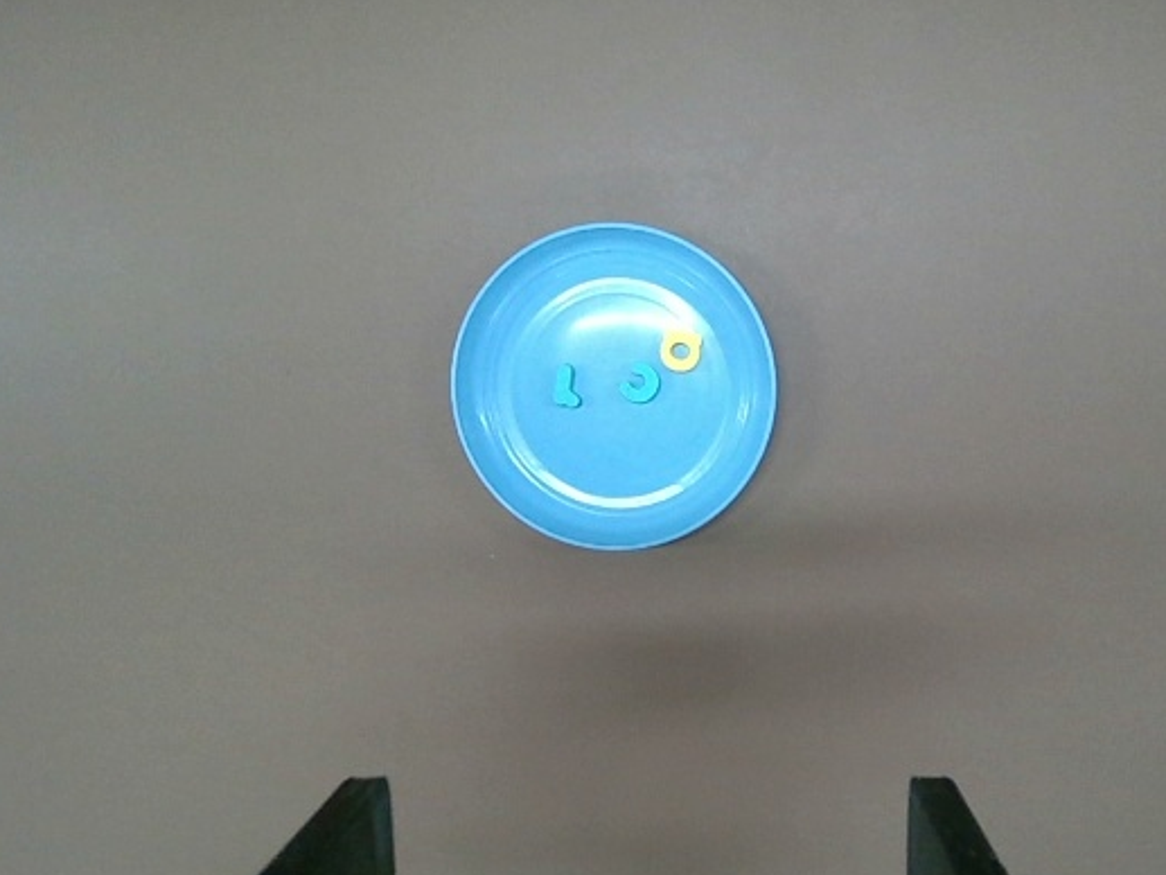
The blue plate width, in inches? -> 7.7
